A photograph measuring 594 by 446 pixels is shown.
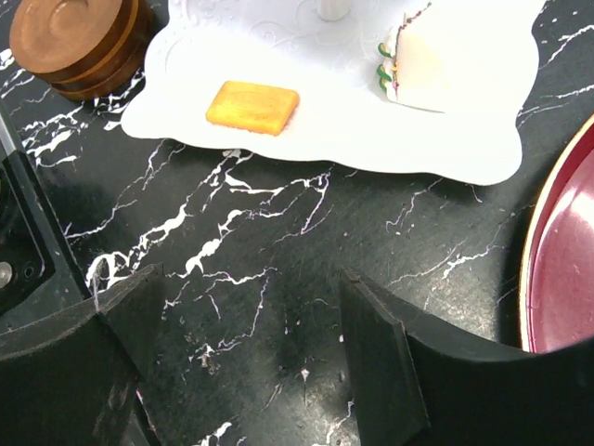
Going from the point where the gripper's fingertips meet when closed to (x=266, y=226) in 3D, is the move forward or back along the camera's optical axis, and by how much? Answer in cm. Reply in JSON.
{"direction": "forward", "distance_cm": 10.5}

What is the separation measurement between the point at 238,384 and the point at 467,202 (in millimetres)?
166

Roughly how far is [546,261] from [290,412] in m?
0.154

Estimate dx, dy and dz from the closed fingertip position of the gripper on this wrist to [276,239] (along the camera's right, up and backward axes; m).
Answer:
(0.005, 0.009, -0.101)

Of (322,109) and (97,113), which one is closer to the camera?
(322,109)

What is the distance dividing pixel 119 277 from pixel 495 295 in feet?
0.759

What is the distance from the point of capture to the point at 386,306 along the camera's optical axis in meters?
0.103

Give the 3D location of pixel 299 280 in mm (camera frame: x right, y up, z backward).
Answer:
(1, -34, -239)

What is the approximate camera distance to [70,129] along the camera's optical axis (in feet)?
1.044

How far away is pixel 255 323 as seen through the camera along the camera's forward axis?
23.8 cm

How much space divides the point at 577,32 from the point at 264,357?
0.257m

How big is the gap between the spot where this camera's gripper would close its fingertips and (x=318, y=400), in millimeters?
109

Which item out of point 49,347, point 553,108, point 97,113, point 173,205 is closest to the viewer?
point 49,347

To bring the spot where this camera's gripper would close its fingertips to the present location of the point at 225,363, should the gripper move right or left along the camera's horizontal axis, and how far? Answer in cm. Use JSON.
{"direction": "left", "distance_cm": 2.4}

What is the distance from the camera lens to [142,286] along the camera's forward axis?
4.74 inches

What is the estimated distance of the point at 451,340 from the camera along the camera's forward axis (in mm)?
79

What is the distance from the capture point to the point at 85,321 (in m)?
0.087

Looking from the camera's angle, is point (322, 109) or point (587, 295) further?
point (322, 109)

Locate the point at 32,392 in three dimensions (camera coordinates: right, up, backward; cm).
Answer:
(-4.3, -2.8, -6.2)

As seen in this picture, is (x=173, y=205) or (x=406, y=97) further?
(x=173, y=205)

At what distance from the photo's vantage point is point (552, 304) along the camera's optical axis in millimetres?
202

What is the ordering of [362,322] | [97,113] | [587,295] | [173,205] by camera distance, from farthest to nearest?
[97,113] → [173,205] → [587,295] → [362,322]

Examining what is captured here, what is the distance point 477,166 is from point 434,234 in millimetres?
42

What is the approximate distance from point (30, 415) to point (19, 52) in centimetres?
34.6

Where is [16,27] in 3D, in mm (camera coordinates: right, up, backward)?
(-232, 161, -315)

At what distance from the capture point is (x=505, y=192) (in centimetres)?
22.4

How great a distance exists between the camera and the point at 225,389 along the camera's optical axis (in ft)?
0.762
